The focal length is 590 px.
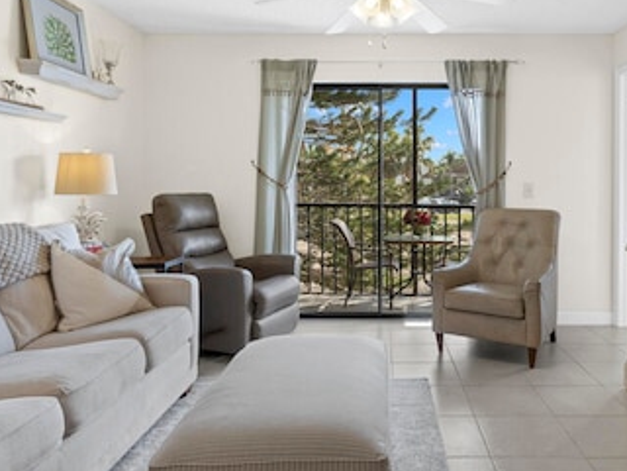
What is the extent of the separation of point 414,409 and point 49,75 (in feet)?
9.15

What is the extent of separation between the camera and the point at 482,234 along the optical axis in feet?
14.2

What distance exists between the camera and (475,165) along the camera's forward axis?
481 cm

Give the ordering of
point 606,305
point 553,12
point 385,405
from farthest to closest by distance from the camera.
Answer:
point 606,305
point 553,12
point 385,405

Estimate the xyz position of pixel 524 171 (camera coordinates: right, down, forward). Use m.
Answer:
(1.80, -0.54, 4.80)

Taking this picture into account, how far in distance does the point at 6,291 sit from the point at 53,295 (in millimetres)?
249

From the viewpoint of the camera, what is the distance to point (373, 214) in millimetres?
5435

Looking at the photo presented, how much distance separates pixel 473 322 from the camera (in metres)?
3.90

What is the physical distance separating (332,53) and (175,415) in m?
3.13

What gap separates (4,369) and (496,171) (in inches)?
147

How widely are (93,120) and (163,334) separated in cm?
203

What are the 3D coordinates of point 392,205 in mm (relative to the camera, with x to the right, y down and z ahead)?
(746, -288, 5343)

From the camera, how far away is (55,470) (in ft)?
6.77

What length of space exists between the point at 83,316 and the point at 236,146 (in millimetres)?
2464

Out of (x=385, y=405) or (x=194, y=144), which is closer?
(x=385, y=405)

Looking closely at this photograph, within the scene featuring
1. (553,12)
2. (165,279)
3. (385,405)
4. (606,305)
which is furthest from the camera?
(606,305)

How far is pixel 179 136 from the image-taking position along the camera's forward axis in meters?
5.20

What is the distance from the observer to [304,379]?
2060mm

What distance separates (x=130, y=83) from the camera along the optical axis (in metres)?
4.95

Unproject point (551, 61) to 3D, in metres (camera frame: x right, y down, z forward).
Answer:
(2.03, -1.48, 4.70)

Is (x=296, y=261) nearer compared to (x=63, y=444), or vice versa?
(x=63, y=444)

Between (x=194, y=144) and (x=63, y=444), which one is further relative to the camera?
(x=194, y=144)

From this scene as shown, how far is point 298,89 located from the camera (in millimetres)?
4962
